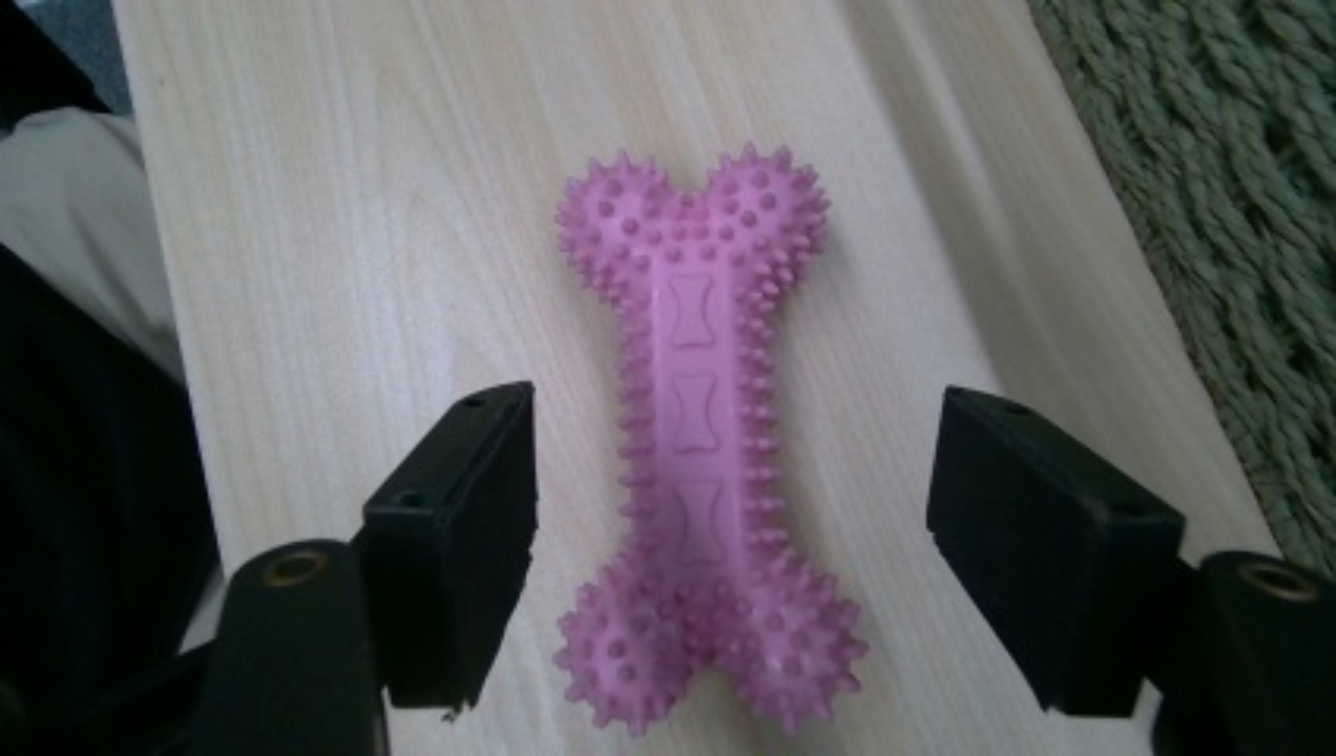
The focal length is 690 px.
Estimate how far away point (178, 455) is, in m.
0.262
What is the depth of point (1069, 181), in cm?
16.5
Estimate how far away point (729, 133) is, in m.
0.174
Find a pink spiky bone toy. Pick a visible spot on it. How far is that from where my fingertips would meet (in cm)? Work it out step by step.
Where the fingertips would meet: pixel (721, 417), depth ≈ 11.2 cm
Pink spiky bone toy: pixel (707, 596), depth ≈ 12.7 cm
Forward = object depth − fingertip depth = 12.7 − 11.2 = 1.5 cm
Right of the fingertips ≈ -0.1 cm
Down from the fingertips ≈ 3.4 cm
Straight-line distance = √(forward² + right² + down²) = √(1.5² + (-0.1)² + 3.4²) = 3.7 cm
